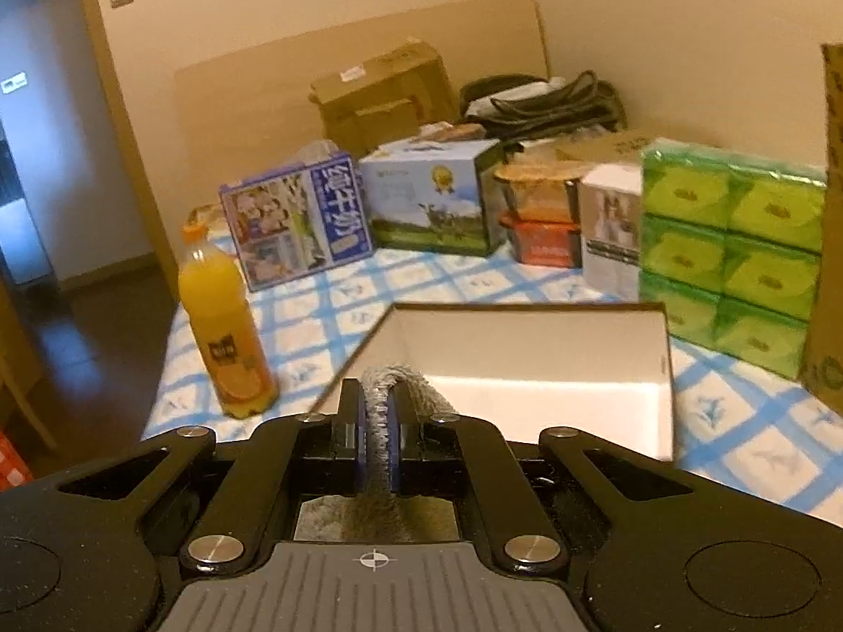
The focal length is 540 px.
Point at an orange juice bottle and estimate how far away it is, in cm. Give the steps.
Location: (212, 287)
Endpoints: (191, 329), (250, 309)
Size in pixels = sqrt((250 - 191)**2 + (329 - 309)**2) = 62 px
Real size ~ 8.3 cm
Distance from the camera = focal length * real size / size in pixels = 540 * 8.3 / 62 = 72.3 cm
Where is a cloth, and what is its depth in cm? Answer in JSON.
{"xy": [749, 427], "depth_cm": 47.2}
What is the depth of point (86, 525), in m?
0.061
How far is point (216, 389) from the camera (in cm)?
72.0
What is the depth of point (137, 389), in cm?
184.1
